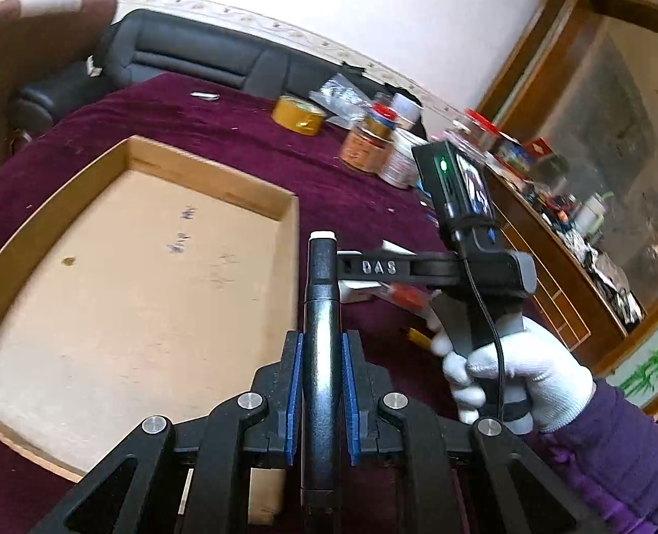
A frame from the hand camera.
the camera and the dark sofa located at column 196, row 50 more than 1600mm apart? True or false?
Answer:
False
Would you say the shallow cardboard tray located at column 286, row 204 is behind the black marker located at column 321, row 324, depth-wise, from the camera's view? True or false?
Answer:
True
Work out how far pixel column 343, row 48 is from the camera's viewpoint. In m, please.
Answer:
1.384m
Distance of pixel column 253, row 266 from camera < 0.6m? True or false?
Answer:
True
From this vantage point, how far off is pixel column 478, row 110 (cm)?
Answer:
149.0cm
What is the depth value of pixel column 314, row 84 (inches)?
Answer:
52.0in
